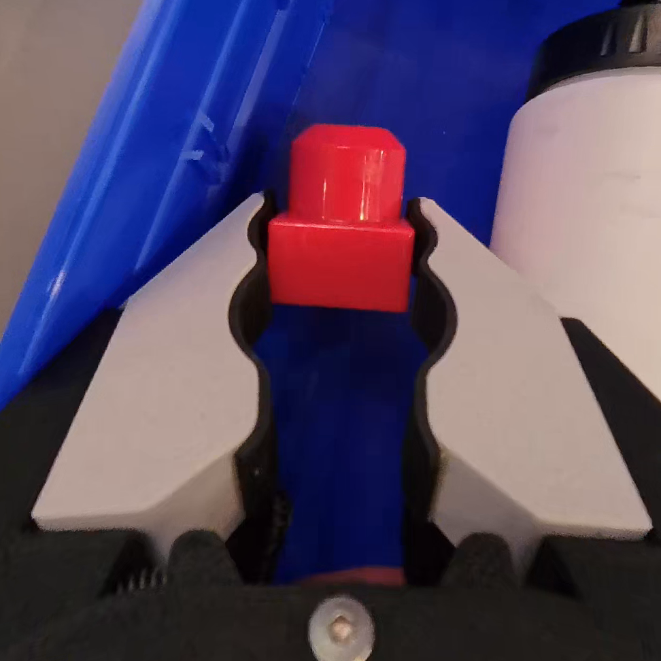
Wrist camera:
Give me the depth of the spot at pixel (552, 53).
128 millimeters.
is the glossy red block at (339, 256) more distant from the lens than the spot at pixel (513, 540)
Yes.
Under 160 millimeters from the camera, the spot at pixel (266, 283)?
Yes.
How far from the glossy red block at (339, 256) is the spot at pixel (98, 20)?
129 millimeters.
Along the viewing direction, how far away is the spot at pixel (98, 20)?
169 millimeters.
farther from camera: the spot at pixel (506, 424) than the spot at pixel (617, 225)?
No.
